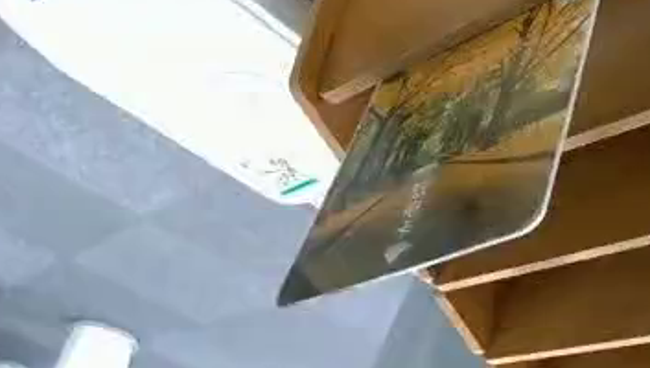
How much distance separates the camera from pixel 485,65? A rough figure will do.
151mm

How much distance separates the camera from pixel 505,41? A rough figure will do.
151mm

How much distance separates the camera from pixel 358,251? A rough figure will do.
135mm

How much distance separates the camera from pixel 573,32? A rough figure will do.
135mm

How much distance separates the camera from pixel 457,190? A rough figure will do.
126mm

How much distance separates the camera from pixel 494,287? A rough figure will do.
220mm

